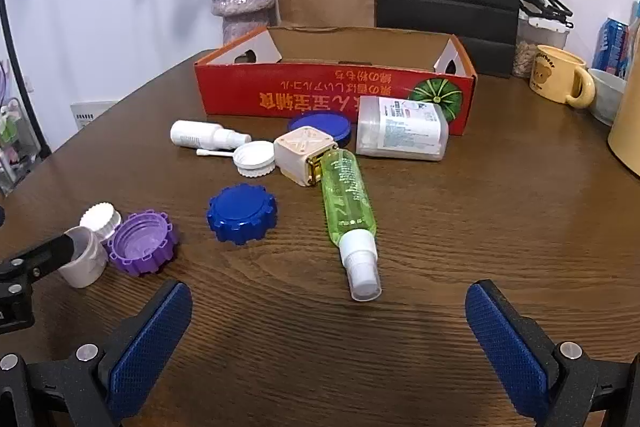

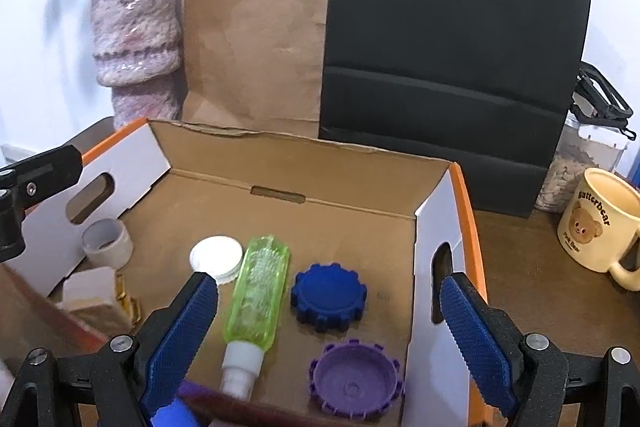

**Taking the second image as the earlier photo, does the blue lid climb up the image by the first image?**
yes

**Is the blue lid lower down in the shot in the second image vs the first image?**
yes

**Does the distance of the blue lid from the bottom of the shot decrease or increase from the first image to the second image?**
decrease

